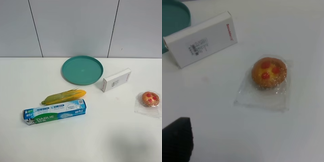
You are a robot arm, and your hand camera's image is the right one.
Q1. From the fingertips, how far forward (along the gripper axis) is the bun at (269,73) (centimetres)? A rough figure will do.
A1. 29

